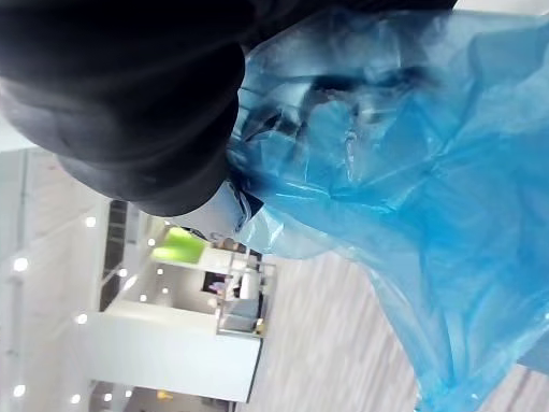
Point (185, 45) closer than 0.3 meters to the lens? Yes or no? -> Yes.
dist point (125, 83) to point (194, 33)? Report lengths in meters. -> About 0.033 meters.
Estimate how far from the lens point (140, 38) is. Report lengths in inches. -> About 4.3 inches.
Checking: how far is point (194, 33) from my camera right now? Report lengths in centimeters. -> About 11.8 centimeters.
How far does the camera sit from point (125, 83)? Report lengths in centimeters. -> About 12.2 centimeters.
